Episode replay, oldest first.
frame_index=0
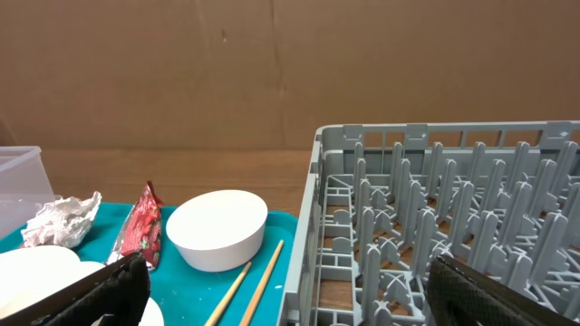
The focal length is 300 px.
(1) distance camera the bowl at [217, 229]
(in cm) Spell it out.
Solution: Thirty-seven centimetres
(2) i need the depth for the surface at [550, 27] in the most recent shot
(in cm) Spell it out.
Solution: Forty-seven centimetres
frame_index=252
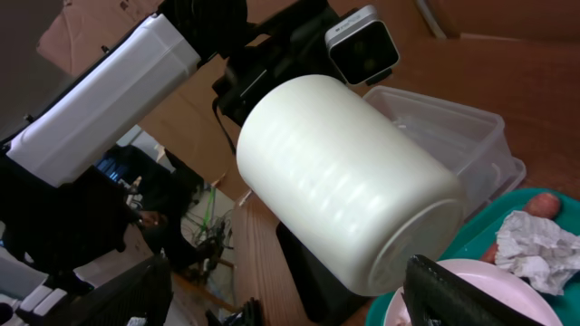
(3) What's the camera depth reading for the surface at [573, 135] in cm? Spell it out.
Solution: Thirty-nine centimetres
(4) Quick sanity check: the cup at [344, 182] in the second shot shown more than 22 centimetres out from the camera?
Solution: No
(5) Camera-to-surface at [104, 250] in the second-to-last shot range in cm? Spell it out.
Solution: Thirty-eight centimetres
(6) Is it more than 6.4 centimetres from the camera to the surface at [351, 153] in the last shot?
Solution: Yes
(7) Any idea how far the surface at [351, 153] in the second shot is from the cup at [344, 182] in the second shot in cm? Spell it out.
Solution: One centimetre
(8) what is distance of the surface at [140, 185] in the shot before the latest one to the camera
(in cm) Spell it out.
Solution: Fifty-four centimetres
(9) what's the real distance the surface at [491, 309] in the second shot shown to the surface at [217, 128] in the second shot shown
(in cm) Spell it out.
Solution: Eighty-three centimetres
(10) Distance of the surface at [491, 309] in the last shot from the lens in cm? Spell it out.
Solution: Six centimetres
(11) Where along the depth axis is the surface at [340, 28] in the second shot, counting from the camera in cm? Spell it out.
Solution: Twenty-one centimetres
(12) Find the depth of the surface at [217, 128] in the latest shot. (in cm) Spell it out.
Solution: Eighty-five centimetres
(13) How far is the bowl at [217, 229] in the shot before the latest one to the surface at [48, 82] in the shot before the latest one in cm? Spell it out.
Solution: Sixty-three centimetres
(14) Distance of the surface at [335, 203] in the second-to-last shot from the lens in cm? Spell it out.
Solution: Forty-four centimetres
